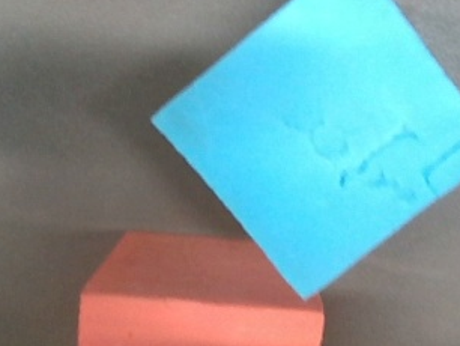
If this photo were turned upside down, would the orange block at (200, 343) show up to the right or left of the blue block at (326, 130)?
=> right
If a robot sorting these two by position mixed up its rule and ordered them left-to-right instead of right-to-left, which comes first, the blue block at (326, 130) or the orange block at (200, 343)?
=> the orange block
